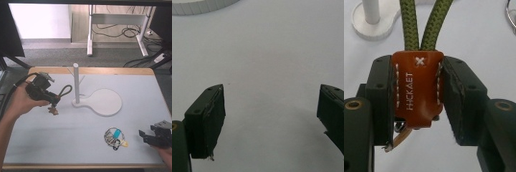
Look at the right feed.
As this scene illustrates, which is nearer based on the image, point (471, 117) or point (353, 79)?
point (471, 117)

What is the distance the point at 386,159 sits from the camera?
0.260 metres

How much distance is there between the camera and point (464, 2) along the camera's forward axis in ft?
1.062

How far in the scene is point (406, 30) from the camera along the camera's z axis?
0.096 metres

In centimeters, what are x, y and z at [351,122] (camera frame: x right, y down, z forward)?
(-2.5, 1.1, 6.3)

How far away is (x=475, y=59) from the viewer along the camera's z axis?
310 millimetres

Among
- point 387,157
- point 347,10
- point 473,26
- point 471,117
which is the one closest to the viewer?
point 471,117

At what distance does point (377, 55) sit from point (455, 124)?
21.9cm

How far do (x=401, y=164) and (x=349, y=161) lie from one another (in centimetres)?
22.7

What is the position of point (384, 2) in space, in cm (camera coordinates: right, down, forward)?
(-6.5, -12.0, 29.0)

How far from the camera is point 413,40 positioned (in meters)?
0.098

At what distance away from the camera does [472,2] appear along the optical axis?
12.85 inches

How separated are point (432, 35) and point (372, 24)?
204mm

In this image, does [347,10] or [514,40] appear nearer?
[347,10]

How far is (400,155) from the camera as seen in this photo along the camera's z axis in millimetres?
264

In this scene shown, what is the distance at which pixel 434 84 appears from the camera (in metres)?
0.099

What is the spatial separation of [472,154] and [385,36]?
197 millimetres

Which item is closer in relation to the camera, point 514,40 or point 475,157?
point 475,157

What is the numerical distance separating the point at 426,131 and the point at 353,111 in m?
0.216

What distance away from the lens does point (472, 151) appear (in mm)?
286

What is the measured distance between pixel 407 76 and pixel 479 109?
1.33 inches

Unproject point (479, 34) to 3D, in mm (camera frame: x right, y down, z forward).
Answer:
(72, -78, 319)

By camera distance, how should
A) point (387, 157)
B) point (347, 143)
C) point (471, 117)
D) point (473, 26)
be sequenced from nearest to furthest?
point (347, 143) → point (471, 117) → point (387, 157) → point (473, 26)
